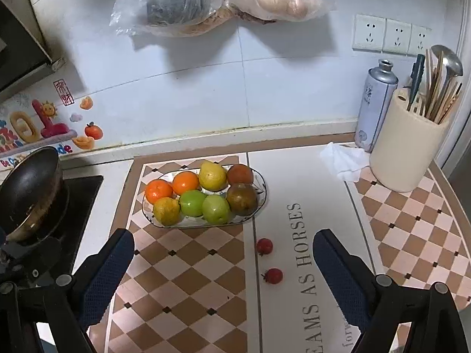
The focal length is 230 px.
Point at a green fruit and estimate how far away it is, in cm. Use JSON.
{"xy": [191, 200], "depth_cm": 45.3}
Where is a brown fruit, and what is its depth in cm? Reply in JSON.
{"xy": [242, 196], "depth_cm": 43.2}
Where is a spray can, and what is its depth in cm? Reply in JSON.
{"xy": [382, 82], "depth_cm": 40.1}
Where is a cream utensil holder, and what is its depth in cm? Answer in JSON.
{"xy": [409, 140], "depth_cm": 35.2}
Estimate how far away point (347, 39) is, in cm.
41.4
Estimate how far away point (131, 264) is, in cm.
42.6
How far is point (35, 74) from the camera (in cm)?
35.5
